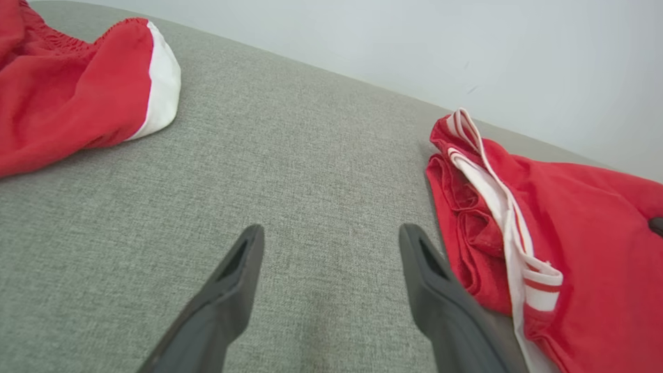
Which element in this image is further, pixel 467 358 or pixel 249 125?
pixel 249 125

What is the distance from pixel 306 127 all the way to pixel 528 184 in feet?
0.511

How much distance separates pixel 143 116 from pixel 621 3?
0.678m

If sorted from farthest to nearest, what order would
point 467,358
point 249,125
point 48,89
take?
1. point 249,125
2. point 48,89
3. point 467,358

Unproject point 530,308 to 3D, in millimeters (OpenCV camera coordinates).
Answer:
(97, 60, 164)

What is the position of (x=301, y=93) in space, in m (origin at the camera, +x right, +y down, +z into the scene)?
(-0.027, -0.077, 0.292)

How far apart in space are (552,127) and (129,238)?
712 mm

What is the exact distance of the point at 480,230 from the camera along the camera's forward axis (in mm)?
202

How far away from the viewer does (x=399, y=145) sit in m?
0.275

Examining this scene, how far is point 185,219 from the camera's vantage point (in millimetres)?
159

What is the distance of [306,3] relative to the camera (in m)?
0.507

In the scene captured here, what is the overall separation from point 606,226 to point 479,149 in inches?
3.62

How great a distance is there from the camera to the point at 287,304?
145 mm

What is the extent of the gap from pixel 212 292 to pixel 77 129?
5.18 inches

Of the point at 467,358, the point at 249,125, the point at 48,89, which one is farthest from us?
the point at 249,125

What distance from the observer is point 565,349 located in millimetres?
152

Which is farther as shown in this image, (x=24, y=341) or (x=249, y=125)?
(x=249, y=125)

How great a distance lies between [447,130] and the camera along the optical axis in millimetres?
255

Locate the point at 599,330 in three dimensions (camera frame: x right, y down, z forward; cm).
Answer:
(13.0, 7.0, 15.9)

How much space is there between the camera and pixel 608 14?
1.716 ft

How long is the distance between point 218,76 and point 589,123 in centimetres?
67.4

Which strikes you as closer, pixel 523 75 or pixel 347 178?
pixel 347 178

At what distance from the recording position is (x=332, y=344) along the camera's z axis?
0.458ft
